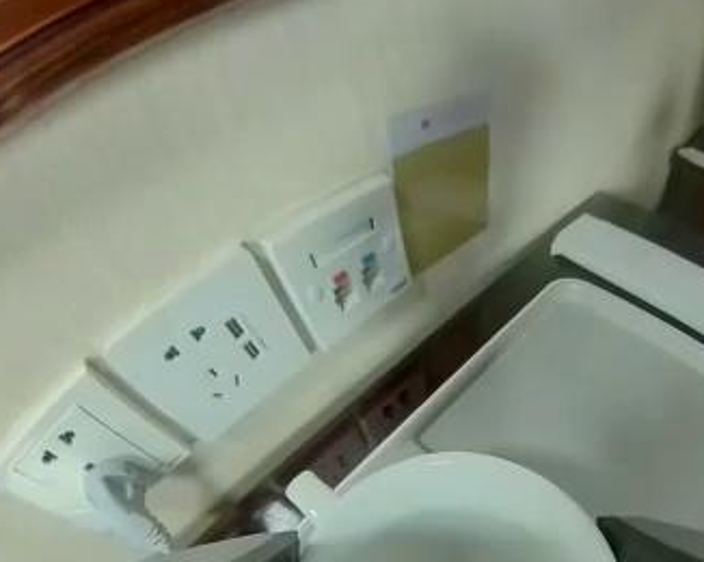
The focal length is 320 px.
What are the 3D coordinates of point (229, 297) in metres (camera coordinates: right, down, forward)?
(-0.064, 0.007, 0.176)

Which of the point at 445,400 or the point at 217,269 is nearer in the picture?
the point at 217,269

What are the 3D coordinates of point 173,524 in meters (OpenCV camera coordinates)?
(-0.141, 0.161, 0.192)

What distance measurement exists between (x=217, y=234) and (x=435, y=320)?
0.646 feet

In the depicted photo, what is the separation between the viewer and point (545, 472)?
147 mm

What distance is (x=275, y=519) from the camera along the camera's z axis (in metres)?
0.195

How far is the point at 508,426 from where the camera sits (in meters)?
0.178

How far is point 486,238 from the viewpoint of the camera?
0.297m

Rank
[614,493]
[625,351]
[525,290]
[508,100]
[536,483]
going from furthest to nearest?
[525,290] > [508,100] > [625,351] > [614,493] > [536,483]

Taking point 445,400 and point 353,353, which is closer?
point 445,400

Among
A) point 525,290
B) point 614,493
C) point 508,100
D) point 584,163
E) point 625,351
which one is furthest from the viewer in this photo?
point 584,163

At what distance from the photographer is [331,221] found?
197 mm

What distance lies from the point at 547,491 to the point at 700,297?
352mm

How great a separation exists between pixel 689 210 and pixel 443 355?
3.545ft

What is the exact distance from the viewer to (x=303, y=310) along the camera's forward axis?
8.09 inches

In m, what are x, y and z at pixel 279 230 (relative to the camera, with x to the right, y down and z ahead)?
(-0.038, -0.027, 0.184)

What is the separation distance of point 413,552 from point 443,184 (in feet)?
0.765

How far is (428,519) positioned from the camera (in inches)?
2.87

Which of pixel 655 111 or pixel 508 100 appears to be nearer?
pixel 508 100

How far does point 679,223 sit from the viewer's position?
326 mm

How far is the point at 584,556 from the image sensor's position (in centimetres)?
4.5

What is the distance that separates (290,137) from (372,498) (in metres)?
0.164

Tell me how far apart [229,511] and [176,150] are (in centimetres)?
23.1
